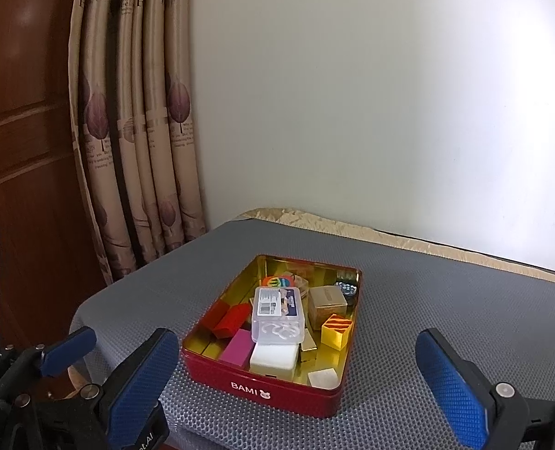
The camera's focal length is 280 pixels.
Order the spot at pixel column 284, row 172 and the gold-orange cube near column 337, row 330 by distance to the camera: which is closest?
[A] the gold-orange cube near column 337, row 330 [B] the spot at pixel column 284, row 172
[A] the gold-orange cube near column 337, row 330
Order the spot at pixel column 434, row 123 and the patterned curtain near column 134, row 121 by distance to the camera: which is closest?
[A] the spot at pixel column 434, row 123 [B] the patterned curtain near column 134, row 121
[A] the spot at pixel column 434, row 123
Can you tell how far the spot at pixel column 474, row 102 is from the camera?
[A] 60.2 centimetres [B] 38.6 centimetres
[B] 38.6 centimetres
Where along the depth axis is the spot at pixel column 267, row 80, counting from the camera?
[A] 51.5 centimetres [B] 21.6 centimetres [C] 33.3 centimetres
[A] 51.5 centimetres
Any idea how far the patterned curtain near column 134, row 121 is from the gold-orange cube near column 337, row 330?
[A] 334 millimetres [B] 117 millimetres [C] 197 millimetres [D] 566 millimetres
[D] 566 millimetres
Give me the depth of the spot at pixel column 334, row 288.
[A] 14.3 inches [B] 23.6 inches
[A] 14.3 inches
